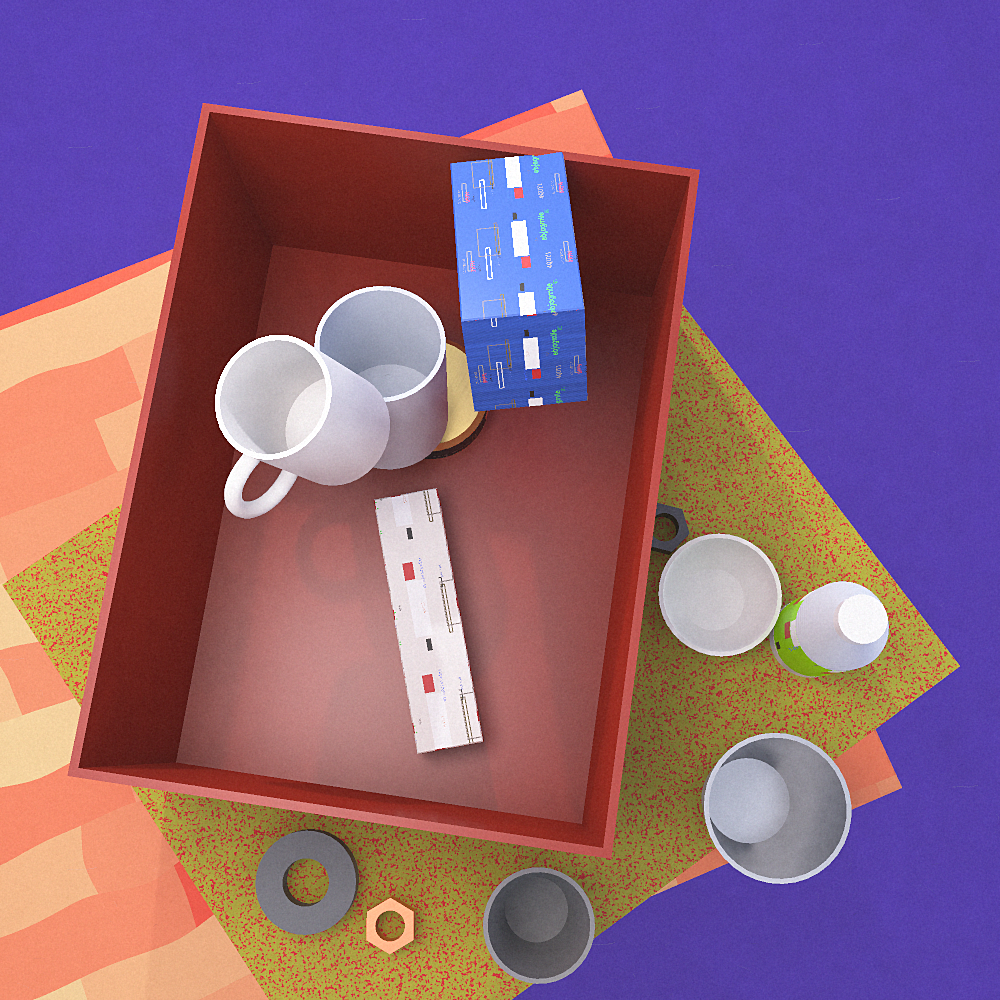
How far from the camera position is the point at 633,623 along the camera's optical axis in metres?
0.741

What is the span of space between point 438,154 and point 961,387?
1309 mm

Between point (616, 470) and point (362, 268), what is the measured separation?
24.6cm

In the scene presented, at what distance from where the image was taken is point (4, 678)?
0.957 metres

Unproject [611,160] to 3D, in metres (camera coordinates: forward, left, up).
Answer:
(0.790, -0.066, 0.202)

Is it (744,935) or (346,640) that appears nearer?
(346,640)

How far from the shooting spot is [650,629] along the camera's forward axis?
0.960 metres

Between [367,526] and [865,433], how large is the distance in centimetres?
112.4

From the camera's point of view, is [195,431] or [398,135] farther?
[195,431]

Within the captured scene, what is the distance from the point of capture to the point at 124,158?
1.987 m

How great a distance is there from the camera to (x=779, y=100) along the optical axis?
199.6 cm

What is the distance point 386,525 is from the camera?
0.932m

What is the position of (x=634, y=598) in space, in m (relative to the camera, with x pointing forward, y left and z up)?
(0.751, -0.076, -0.056)

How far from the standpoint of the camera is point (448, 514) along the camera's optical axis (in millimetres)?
973

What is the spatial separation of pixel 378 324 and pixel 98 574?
28.2cm

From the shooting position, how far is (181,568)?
0.883 m

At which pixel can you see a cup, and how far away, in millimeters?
[777, 808], 933 millimeters

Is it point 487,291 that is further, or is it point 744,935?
point 744,935
